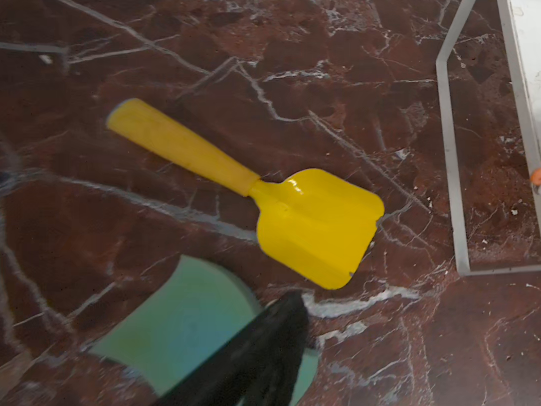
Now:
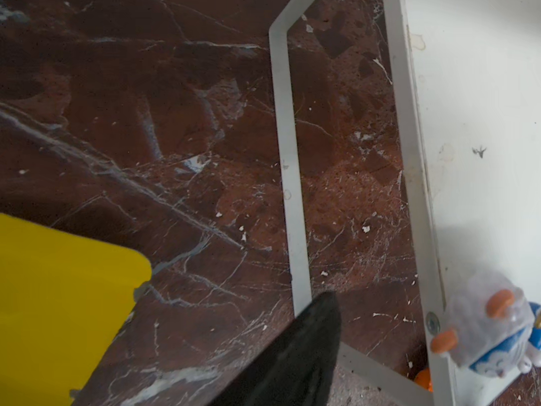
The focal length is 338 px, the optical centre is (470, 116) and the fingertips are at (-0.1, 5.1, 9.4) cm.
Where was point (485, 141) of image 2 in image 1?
out of view
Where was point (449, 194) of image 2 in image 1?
out of view
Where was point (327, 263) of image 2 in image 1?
[486, 234]
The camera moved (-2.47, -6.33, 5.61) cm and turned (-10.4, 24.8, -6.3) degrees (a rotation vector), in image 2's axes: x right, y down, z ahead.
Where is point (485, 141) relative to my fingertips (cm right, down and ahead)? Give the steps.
Match in image 1: out of view, so can't triangulate
Estimated depth ≈ 15.6 cm
Right of the camera = (x - centre x) * depth / focal length = (485 - 470) * 15.6 / 338 = 0.7 cm
Down from the camera = (y - centre y) * depth / focal length = (141 - 116) * 15.6 / 338 = 1.2 cm
Offset = (right, down, depth) - fingertips = (0.7, 1.2, 15.6) - (-0.1, 5.1, 9.4) = (0.8, -3.9, 6.2) cm
Between the fingers? no
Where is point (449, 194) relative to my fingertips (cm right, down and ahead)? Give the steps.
Match in image 1: out of view, so can't triangulate
Estimated depth ≈ 13.6 cm
Right of the camera ≈ -0.9 cm
Down from the camera ≈ 2.9 cm
Offset = (right, down, depth) - fingertips = (-0.9, 2.9, 13.6) - (-0.1, 5.1, 9.4) = (-0.8, -2.2, 4.2) cm
Between the fingers? no
